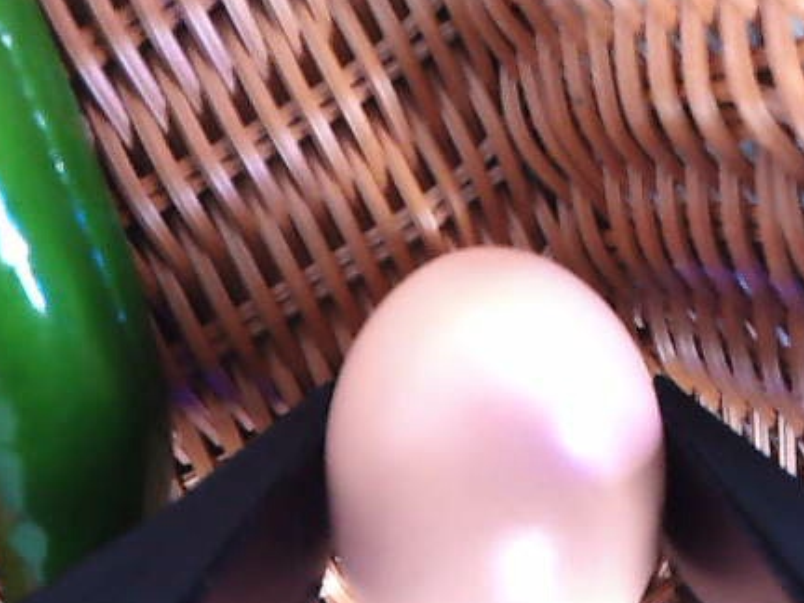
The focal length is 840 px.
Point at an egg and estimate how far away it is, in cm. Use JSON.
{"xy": [494, 430], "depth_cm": 8.6}
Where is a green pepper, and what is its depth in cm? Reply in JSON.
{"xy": [19, 306], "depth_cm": 9.2}
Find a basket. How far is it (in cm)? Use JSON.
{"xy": [626, 17], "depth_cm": 10.2}
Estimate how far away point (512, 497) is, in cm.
8.5
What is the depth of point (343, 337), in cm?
13.0
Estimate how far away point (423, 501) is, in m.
0.084
